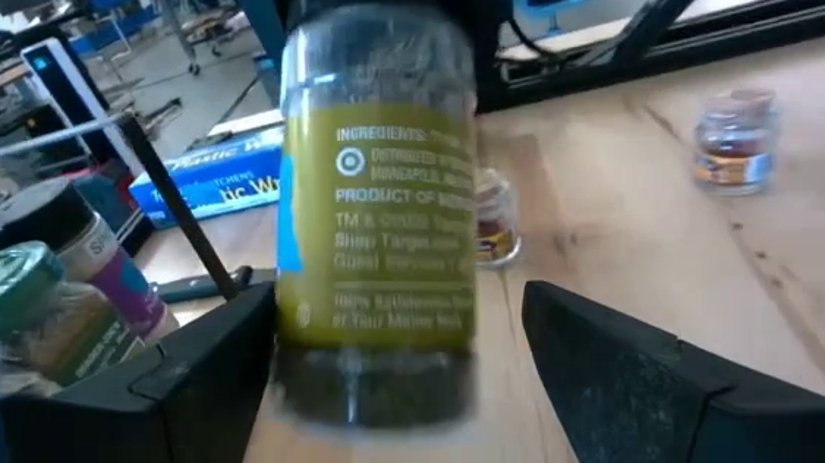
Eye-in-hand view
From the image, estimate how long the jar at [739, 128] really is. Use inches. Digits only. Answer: 2.5
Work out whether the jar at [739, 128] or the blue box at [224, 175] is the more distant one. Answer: blue box
